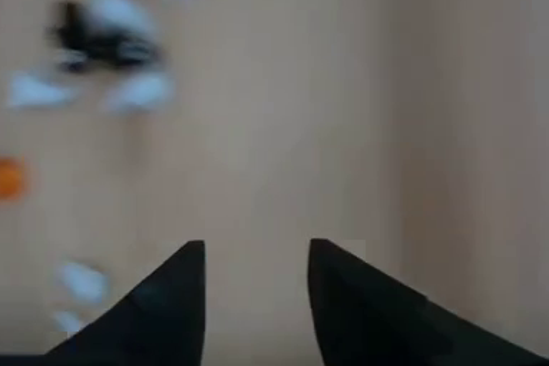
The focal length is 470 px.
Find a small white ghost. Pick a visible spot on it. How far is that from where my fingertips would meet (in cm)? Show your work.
Where the fingertips would meet: at (252, 258), depth ≈ 10.9 cm
Small white ghost: at (35, 92), depth ≈ 23.3 cm
Ahead = object depth - fingertip depth = 23.3 - 10.9 = 12.4 cm
Right of the fingertips ≈ -9.7 cm
Down from the fingertips ≈ -6.1 cm
Total distance = sqrt(ahead^2 + right^2 + down^2) = sqrt(12.4^2 + (-9.7)^2 + (-6.1)^2) = 16.9 cm
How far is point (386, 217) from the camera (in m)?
0.205
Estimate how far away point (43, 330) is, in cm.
24.8
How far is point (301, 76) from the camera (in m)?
0.211
